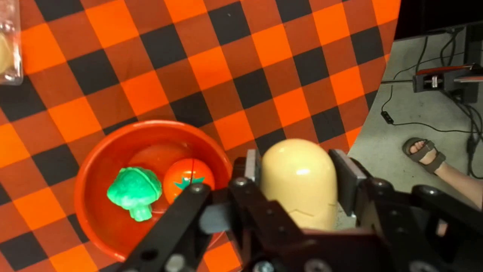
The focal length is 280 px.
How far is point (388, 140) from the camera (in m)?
1.351
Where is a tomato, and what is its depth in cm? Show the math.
Position in the image: (190, 171)
Endpoints: (162, 186), (210, 170)
Apparent size = sqrt((210 - 162)**2 + (186 - 170)**2) = 51 px
Physical size ~ 5.6 cm
Depth = focal length * physical size / apparent size = 280 * 5.6 / 51 = 30.7 cm
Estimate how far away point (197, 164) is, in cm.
31.1
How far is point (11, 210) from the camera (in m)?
0.316
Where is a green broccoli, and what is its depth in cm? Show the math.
Position in the image: (134, 191)
Endpoints: (126, 208), (150, 170)
Apparent size = sqrt((150 - 126)**2 + (208 - 170)**2) = 45 px
Physical size ~ 4.7 cm
Depth = focal length * physical size / apparent size = 280 * 4.7 / 45 = 29.2 cm
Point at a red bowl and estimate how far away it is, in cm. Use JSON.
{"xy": [148, 144], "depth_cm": 32.6}
